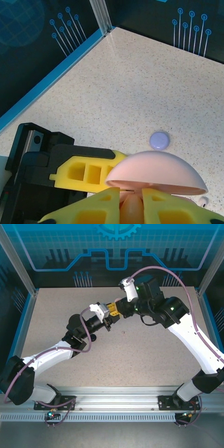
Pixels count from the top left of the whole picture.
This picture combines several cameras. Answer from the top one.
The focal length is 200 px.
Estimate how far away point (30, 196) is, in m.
0.13
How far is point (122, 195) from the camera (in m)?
0.09
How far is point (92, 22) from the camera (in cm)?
78.6
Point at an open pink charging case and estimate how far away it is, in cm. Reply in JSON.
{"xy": [154, 173], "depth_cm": 8.9}
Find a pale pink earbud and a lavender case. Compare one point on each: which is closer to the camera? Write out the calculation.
Pale pink earbud: at (130, 213), depth ≈ 8.4 cm
Lavender case: at (159, 140), depth ≈ 49.4 cm
Comparison: 8.4 < 49.4
Answer: pale pink earbud
